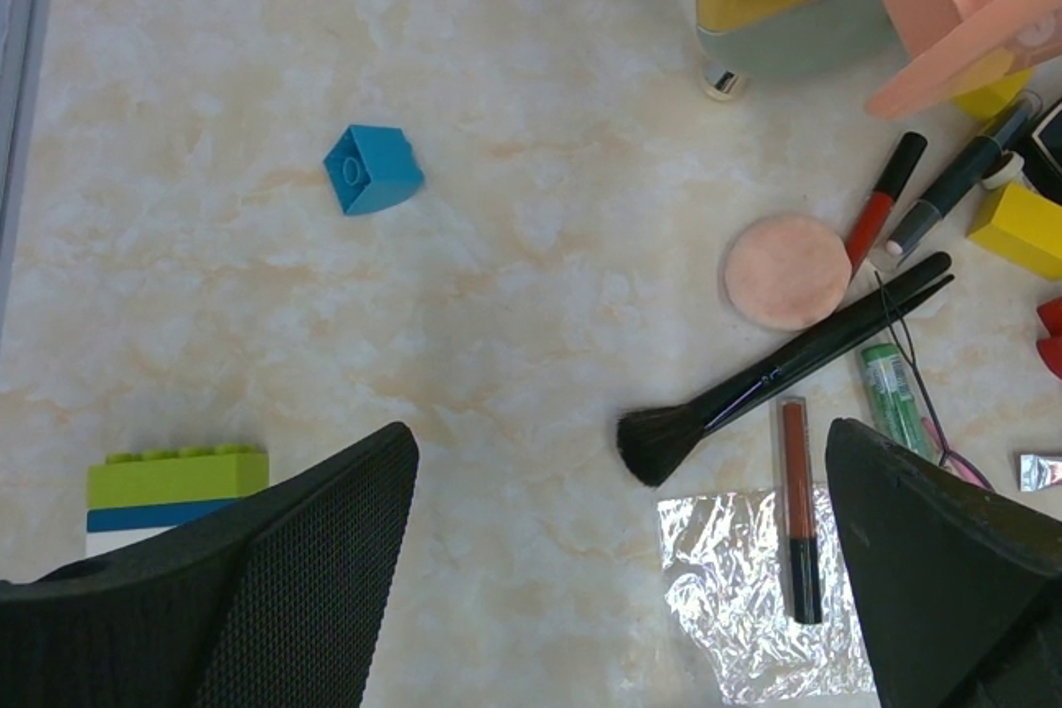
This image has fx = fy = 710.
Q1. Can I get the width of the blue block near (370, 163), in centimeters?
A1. Approximately 4.2 cm.

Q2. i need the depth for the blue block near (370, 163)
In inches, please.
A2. Roughly 12.9 in.

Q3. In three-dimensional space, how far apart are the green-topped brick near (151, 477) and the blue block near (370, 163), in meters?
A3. My estimate is 0.167 m.

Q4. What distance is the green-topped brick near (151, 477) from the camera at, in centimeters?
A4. 30.3 cm, roughly.

